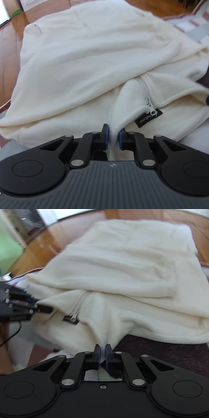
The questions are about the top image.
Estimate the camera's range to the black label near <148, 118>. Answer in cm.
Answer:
16.4 centimetres
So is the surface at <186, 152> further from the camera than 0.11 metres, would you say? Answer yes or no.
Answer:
No
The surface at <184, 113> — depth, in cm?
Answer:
15.9 centimetres
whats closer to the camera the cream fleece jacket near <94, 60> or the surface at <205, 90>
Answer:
The surface at <205, 90>
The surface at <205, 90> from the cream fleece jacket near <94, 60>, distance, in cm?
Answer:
19.7 centimetres
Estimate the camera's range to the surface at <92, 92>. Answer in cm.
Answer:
17.8 centimetres
